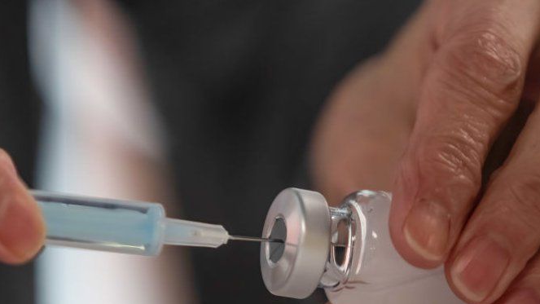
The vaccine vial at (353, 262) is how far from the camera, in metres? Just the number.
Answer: 0.199
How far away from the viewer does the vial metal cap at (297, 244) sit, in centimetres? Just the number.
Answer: 19.5
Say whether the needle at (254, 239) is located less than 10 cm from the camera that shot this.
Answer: Nope
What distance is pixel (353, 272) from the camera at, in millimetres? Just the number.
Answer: 200
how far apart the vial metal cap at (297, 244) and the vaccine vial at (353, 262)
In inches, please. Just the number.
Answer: 0.5
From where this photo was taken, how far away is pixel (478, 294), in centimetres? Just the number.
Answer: 19.8
